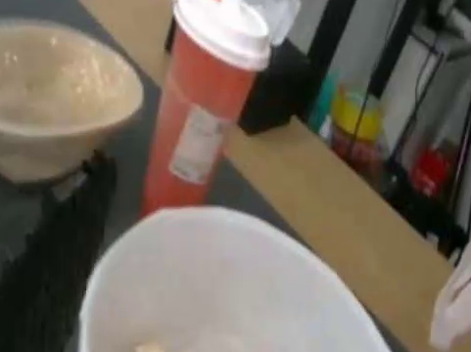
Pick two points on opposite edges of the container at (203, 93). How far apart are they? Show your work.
Actual span ≈ 7.1 cm
Edges: (164, 87), (245, 100)
Span in the image = sqrt((245 - 164)^2 + (100 - 87)^2) = 82 px
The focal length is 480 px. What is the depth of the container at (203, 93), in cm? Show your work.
Depth = focal length * actual span / span in the image = 480 * 7.1 / 82 = 41.6 cm
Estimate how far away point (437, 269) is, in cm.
69.4
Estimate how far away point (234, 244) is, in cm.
40.8
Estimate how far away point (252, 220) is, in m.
0.410
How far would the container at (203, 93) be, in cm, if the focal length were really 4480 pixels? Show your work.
Depth = focal length * actual span / span in the image = 4480 * 7.1 / 82 = 387.9 cm
